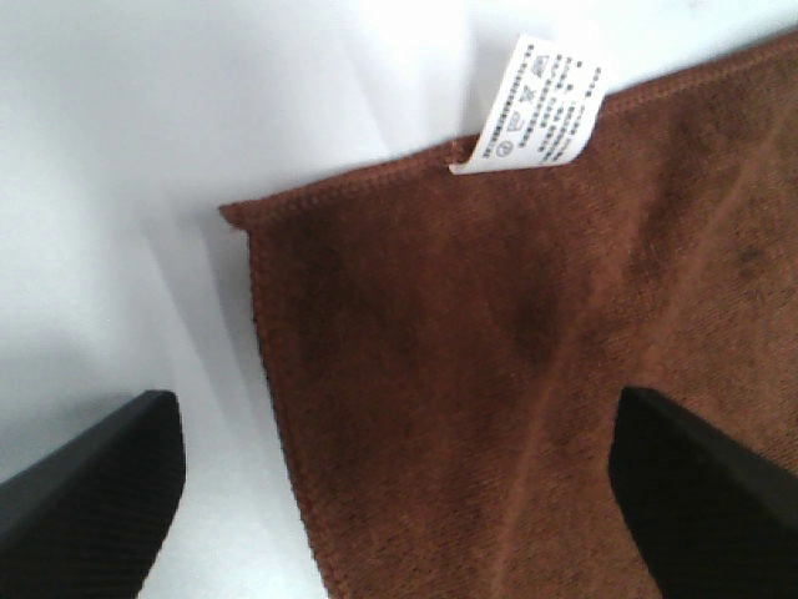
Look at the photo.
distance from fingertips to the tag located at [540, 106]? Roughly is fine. 7 cm from the fingertips.
